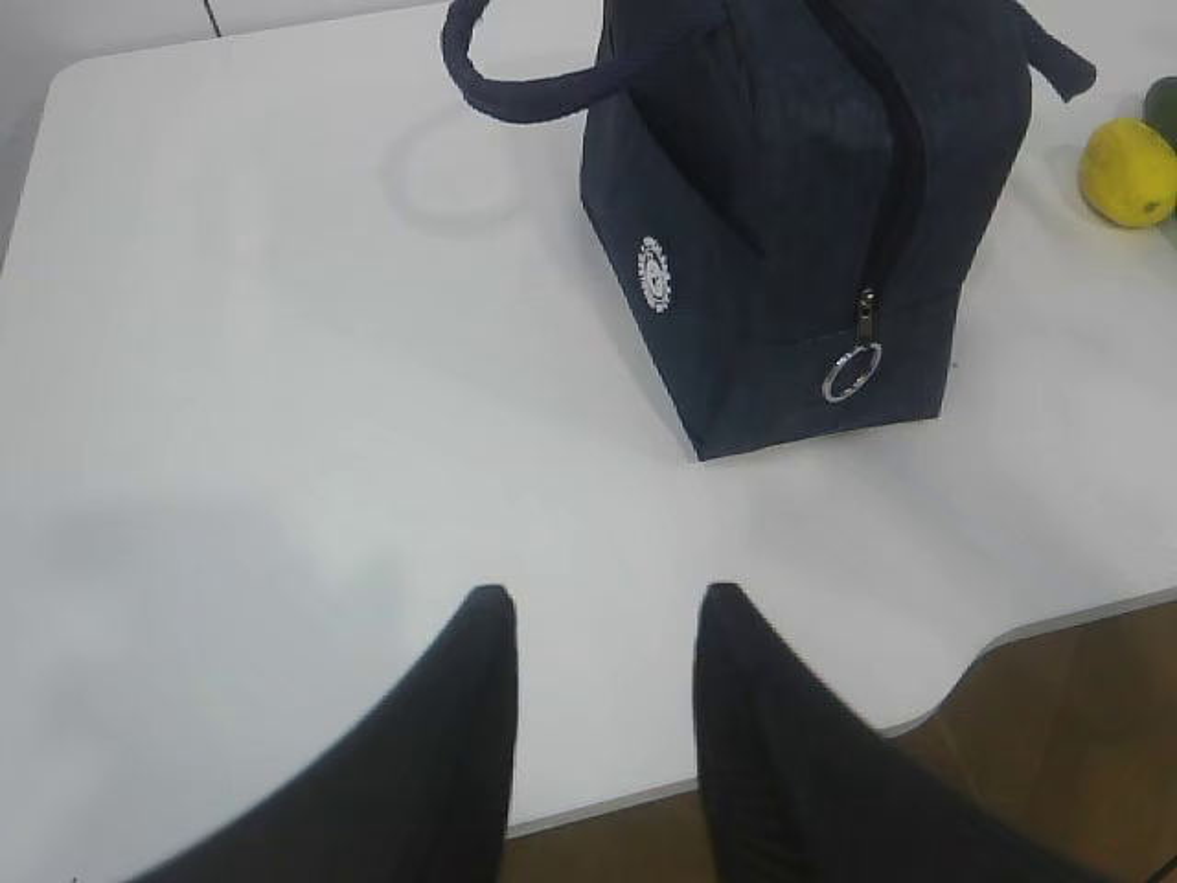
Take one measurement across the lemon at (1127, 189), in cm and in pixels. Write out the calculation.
Physical span ≈ 6.5 cm
Endpoints: (1127, 118), (1127, 229)
Apparent span = 229 − 118 = 111 px
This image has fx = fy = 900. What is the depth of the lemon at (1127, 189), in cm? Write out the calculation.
Depth = focal length × physical span / apparent span = 900 × 6.5 / 111 = 52.7 cm
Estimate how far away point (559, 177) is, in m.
0.551
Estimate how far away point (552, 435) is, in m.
0.431
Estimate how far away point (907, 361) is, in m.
0.386
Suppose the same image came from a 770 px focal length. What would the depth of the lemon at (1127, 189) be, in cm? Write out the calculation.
Depth = focal length × physical span / apparent span = 770 × 6.5 / 111 = 45.1 cm
